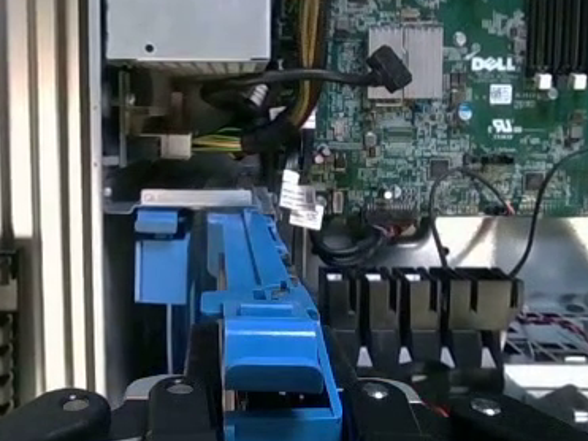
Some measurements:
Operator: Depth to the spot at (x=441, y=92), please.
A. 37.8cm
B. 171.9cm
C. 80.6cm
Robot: A
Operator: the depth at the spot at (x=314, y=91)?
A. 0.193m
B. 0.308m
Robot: B
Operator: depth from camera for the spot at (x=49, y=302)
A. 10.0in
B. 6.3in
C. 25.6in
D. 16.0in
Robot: D
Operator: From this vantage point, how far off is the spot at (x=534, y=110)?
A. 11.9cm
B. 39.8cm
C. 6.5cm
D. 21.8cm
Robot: B
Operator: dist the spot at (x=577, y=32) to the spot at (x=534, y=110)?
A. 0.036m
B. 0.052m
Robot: B
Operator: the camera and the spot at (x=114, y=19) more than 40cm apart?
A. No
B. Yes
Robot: A
